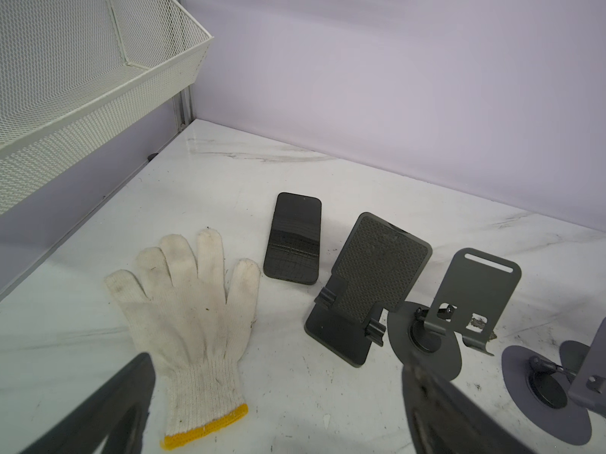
Estimate depth: the empty stand near (467, 298).
a) 39.6cm
b) 25.6cm
b

Compared with the flat phone near (293, 239), is pixel (543, 99) closer to the camera?
a) No
b) Yes
a

please estimate depth for the glove near (187, 314)
a) 26.4cm
b) 15.4cm
a

Q: distance between the empty stand near (467, 298) and pixel (321, 151)?
a) 39.8cm
b) 19.3cm
c) 13.5cm
d) 27.7cm
a

How much farther into the scene does pixel (342, 147) lie than pixel (360, 367)?
a) 27.7cm
b) 55.4cm
c) 13.8cm
d) 111.0cm
a

The folding stand near (336, 337) — depth?
a) 47.1cm
b) 28.3cm
b

How far is pixel (321, 151) from me, looking through this camera?
a) 89.5cm
b) 35.9cm
c) 56.7cm
d) 141.2cm
c

Say which is more distant from the camera: pixel (56, 167) or pixel (446, 361).
a) pixel (56, 167)
b) pixel (446, 361)
b

